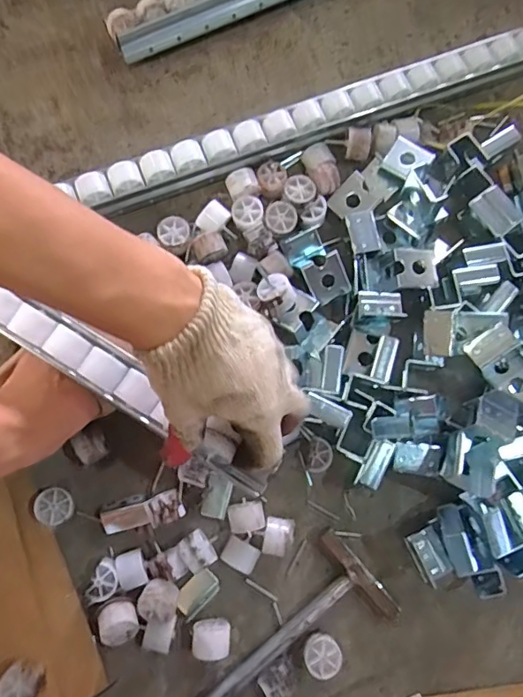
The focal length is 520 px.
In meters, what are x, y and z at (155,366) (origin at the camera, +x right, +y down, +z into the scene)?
(-0.062, 0.011, 0.305)

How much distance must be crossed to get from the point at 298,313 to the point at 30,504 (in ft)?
1.08

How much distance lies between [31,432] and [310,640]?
32.1 cm

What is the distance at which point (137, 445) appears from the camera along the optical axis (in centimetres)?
52.8

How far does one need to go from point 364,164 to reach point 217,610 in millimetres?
506

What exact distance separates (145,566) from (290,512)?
15.2 centimetres

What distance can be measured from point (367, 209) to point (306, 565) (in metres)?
0.38

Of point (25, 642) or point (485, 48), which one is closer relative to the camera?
point (25, 642)

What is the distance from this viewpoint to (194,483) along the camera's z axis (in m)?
0.51

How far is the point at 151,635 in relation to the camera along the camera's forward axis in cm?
48.4

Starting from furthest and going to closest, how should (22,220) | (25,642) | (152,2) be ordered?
(152,2) > (25,642) > (22,220)

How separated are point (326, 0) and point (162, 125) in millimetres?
264

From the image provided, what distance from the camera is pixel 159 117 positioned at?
0.60 m

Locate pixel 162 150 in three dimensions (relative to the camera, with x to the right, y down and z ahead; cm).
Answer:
(-10.6, -21.3, 55.6)

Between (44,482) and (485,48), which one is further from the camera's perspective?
(485,48)

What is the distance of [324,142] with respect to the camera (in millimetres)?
590

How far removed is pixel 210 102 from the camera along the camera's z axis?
603mm

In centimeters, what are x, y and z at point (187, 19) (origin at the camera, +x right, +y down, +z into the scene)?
(-8.4, -37.3, 58.8)

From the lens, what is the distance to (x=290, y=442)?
0.54 m

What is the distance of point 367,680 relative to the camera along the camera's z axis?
0.50 metres

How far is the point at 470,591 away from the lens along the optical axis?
0.53 meters

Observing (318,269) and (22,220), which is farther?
(318,269)

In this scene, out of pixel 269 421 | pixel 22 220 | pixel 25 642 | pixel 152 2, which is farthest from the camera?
pixel 152 2
